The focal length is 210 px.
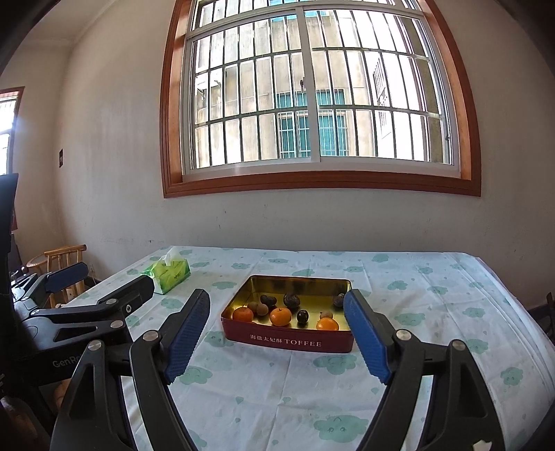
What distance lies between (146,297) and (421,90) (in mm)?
1321

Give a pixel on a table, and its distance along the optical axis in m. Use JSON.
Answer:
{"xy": [434, 312], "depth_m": 0.355}

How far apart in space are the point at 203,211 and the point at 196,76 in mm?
887

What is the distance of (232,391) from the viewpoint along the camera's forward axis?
0.25 metres

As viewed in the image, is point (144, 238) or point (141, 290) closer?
point (141, 290)

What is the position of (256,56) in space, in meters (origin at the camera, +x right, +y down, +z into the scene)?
(-0.113, -1.020, 0.888)

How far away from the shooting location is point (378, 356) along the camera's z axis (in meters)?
0.07

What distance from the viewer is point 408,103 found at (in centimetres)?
78.1

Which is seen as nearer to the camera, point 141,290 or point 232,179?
point 141,290

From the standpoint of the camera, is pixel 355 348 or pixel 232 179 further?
pixel 232 179

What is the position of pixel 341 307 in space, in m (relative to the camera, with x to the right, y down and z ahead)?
(0.144, 0.159, 0.441)

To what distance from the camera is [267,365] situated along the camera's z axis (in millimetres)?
299

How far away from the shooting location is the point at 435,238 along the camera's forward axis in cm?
73.1

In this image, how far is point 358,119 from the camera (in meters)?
0.89

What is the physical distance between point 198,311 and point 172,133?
1.14 metres

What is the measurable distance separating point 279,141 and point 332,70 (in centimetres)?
49.2

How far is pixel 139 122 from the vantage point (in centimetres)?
94.2

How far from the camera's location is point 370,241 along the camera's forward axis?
81.6 cm

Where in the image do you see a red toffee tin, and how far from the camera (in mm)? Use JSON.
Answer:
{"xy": [288, 342], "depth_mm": 326}
